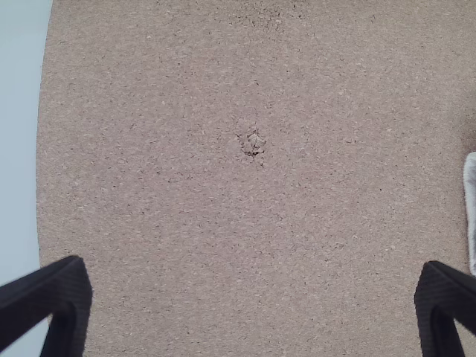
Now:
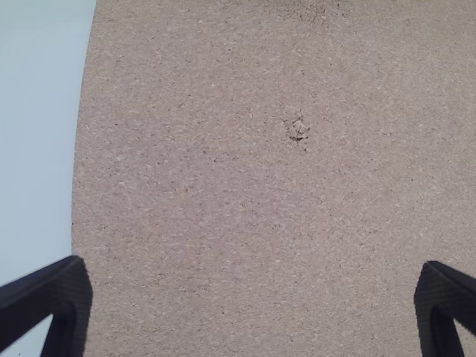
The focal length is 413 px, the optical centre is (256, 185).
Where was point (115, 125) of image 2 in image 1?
[71, 150]
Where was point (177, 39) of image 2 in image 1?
[127, 57]
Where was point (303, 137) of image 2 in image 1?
[259, 151]
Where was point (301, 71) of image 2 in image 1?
[255, 81]
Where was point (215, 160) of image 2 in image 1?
[169, 180]
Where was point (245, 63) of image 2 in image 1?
[196, 77]
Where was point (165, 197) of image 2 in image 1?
[122, 220]
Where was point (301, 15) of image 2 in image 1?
[254, 21]
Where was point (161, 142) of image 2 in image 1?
[115, 165]
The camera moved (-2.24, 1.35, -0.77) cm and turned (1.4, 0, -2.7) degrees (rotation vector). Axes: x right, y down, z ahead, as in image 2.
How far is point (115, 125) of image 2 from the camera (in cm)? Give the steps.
Match in image 1: (71, 150)
Lens distortion: too large to triangulate
Depth ~ 20.6 cm
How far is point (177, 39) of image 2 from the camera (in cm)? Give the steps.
Match in image 1: (127, 57)
Lens distortion: too large to triangulate
Depth ~ 21.0 cm
